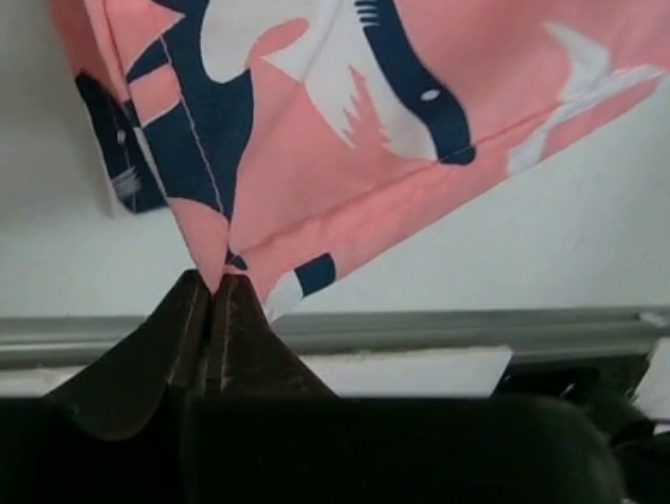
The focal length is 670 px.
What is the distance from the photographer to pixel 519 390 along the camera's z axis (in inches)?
22.44

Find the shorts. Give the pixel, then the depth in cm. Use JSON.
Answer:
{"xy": [271, 53], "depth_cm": 25.4}

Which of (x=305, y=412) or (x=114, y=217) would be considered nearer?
(x=305, y=412)

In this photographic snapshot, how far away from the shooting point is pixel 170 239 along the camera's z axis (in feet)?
1.042

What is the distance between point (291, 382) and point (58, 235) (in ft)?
0.757

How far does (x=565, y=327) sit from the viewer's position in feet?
1.860

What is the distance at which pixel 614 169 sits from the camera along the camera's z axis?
0.488 metres

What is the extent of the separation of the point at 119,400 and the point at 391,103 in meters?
0.248

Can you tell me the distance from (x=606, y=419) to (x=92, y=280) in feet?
1.420

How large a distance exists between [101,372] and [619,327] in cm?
60.2

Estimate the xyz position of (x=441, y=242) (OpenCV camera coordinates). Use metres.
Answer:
(0.064, -0.006, 0.428)

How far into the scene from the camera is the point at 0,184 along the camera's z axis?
259 millimetres

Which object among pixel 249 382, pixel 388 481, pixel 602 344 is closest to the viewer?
pixel 388 481

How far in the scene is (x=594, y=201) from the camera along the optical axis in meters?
0.495

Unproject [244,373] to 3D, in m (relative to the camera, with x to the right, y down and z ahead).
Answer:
(-0.012, 0.016, 0.089)

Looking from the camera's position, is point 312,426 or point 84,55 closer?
point 312,426

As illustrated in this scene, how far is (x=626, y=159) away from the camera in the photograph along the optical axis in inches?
19.32

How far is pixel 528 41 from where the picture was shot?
325mm
